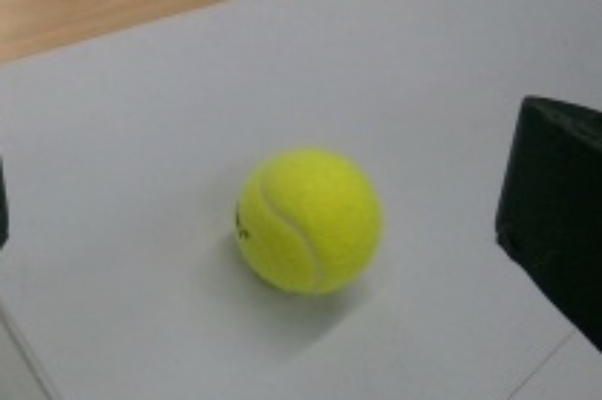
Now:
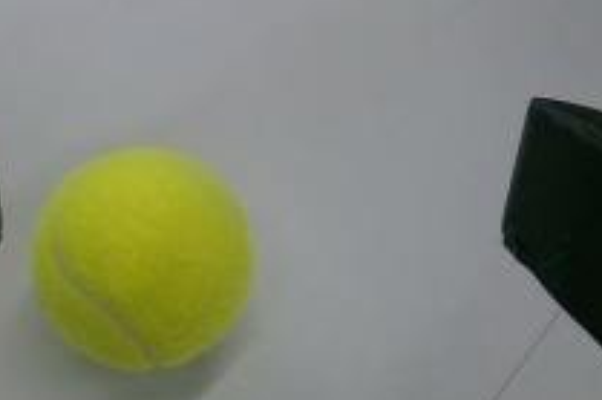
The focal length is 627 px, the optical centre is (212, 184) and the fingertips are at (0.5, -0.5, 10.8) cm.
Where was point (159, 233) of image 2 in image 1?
[336, 188]
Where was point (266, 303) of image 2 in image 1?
[376, 278]
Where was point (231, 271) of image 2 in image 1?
[373, 223]
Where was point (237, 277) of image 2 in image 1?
[376, 230]
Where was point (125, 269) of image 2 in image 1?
[314, 206]
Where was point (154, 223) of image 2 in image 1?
[333, 181]
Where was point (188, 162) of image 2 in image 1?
[347, 156]
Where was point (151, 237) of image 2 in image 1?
[331, 189]
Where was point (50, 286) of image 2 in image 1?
[259, 217]
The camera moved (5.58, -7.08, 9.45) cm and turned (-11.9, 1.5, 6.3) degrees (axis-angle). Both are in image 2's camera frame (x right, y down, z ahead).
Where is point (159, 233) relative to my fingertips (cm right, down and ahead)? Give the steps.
Match in image 1: (336, 188)
Lens distortion: small
Without the rotation = (336, 188) rotated by (11.9, -1.5, -6.3) degrees = (314, 43)
Parallax in y = 43 - 233 = -190 px
Pixels from centre = 43 - 184 = -141 px
Depth = (focal length * move down - pixels from centre * move ahead) / parallax = (627 * (-7.08) - (-141) * 9.45) / (-190) = (-4439.16 - (-1332.45)) / (-190) = -3106.71 / (-190) = 16.4 cm
Right of the camera = (x - centre x) * depth / focal length = (159 - 212) * 16.4 / 627 = -1.4 cm
Down from the camera = (y - centre y) * depth / focal length = (233 - 184) * 16.4 / 627 = 1.3 cm
Offset = (right, down, depth) - fingertips = (-1.4, 1.3, 16.4) - (0.5, -0.5, 10.8) = (-1.9, 1.8, 5.6) cm
Is that point where the fingertips would close? no
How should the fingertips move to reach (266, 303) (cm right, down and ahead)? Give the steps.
Match in image 1: (376, 278)
Lens distortion: small
Without the rotation = (376, 278) rotated by (11.9, -1.5, -6.3) degrees = (360, 130)
Parallax in y = 130 - 303 = -173 px
Pixels from centre = 130 - 184 = -54 px
Depth = (focal length * move down - pixels from centre * move ahead) / parallax = (627 * (-7.08) - (-54) * 9.45) / (-173) = (-4439.16 - (-510.3)) / (-173) = -3928.86 / (-173) = 22.7 cm
Right of the camera = (x - centre x) * depth / focal length = (266 - 212) * 22.7 / 627 = 2.0 cm
Down from the camera = (y - centre y) * depth / focal length = (303 - 184) * 22.7 / 627 = 4.3 cm
Offset = (right, down, depth) - fingertips = (2.0, 4.3, 22.7) - (0.5, -0.5, 10.8) = (1.5, 4.8, 11.9) cm
Is that point where the fingertips would close? no
